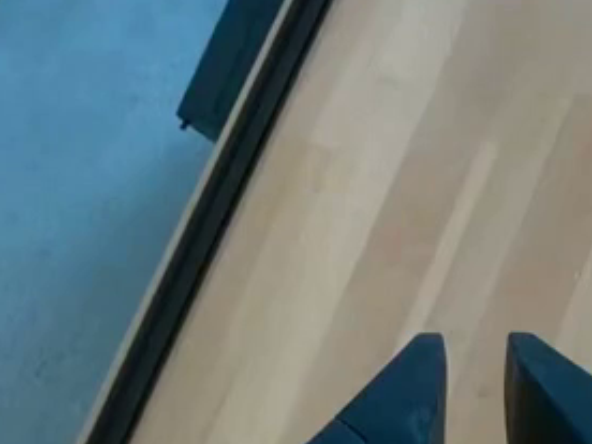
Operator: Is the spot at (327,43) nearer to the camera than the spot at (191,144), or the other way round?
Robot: It's the spot at (327,43).
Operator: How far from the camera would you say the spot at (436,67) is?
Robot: I'd estimate 0.488 metres.
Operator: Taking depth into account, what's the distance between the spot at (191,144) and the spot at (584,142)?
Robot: It comes to 1.104 metres.
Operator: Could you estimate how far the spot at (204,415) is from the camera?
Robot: I'd estimate 0.485 metres.
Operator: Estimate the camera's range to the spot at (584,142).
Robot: Estimated at 0.442 metres.
